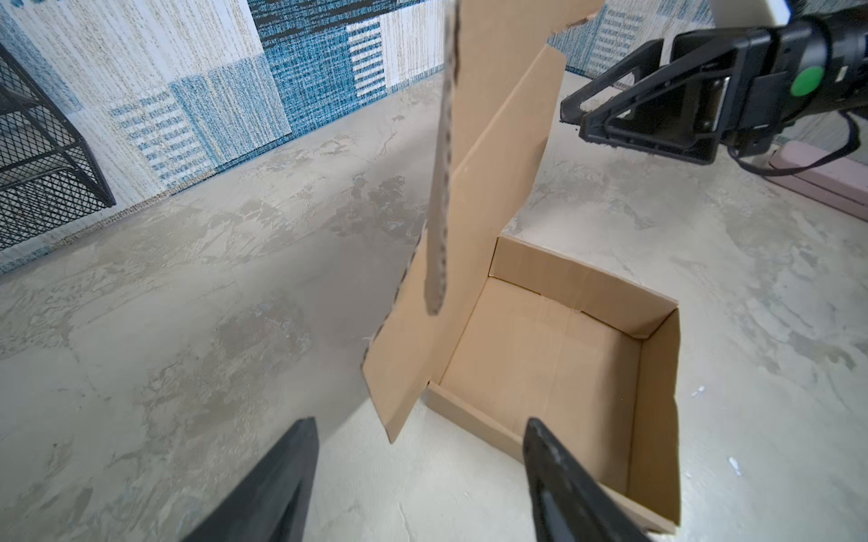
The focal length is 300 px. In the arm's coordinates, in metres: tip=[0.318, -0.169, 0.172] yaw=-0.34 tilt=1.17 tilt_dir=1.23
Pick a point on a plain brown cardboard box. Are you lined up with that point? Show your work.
Plain brown cardboard box: pixel (553, 341)
Going straight down, the gripper lands at: (425, 491)
Error right in the picture: about 0.119 m
Error up in the picture: about 0.105 m
Picture right, in the arm's axes = (cos(yaw), sin(yaw)) = (cos(-0.34), sin(-0.34)) = (0.943, -0.333)
Picture up, in the arm's axes = (-sin(yaw), cos(yaw)) = (0.333, 0.943)
Move = error right * picture right + error up * picture up = 0.119 * (0.943, -0.333) + 0.105 * (0.333, 0.943) = (0.147, 0.059) m
Target = tip + move = (0.318, -0.169) + (0.147, 0.059) = (0.465, -0.110) m
Distance to move = sqrt(0.147^2 + 0.059^2) = 0.158 m
Lined up (within 0.02 m)? 0.158 >= 0.02, so no
